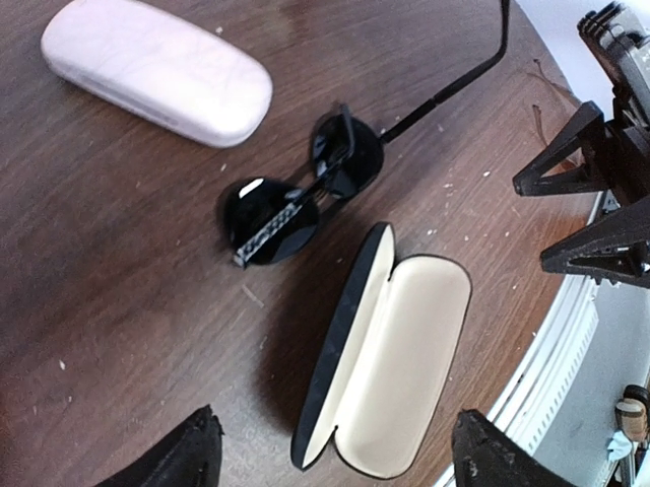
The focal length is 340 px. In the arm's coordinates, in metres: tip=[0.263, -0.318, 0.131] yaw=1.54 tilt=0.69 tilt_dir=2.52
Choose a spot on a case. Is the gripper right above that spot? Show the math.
Case: at (389, 347)
Spot straight below the gripper: (254, 361)
Offset right in the picture ≈ 0.097 m
Offset up in the picture ≈ 0.005 m
Picture right, in the arm's axes = (cos(yaw), sin(yaw)) = (cos(1.54), sin(1.54)) = (0.031, 1.000)
Picture up, in the arm's axes = (-sin(yaw), cos(yaw)) = (-1.000, 0.031)
Move = offset right × picture right + offset up × picture up = 0.097 × (0.031, 1.000) + 0.005 × (-1.000, 0.031) = (-0.002, 0.097) m
New position = tip + move = (0.263, -0.318) + (-0.002, 0.097) = (0.261, -0.221) m
Distance to move = √((-0.002)² + 0.097²) = 0.097 m
Lined up (within 0.02 m)? 0.097 ≥ 0.02, so no
